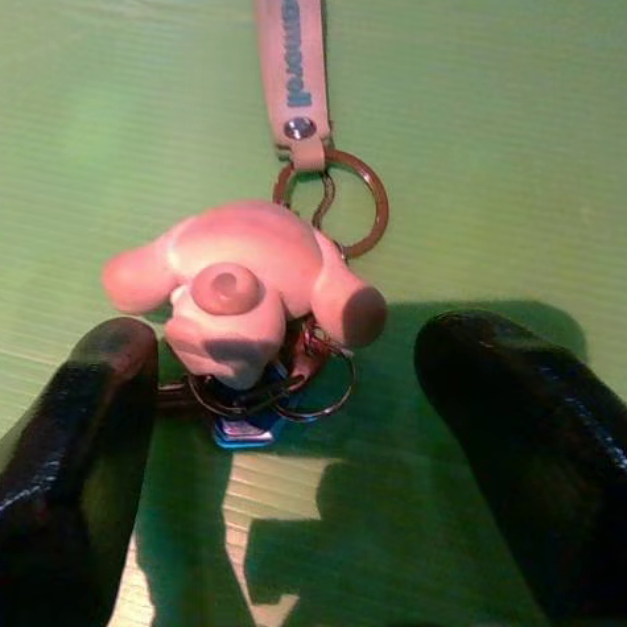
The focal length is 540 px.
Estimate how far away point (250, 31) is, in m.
0.14
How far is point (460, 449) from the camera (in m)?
0.10
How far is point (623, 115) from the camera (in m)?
0.12
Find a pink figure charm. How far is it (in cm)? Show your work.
Location: (238, 288)
Edge pixels: (214, 209), (269, 361)
Size in the image = √((269 − 214)² + (361 − 209)²) = 162 px
Real size ≈ 3.0 cm
Depth = focal length × real size ÷ size in the image = 540 × 3.0 ÷ 162 = 10.0 cm
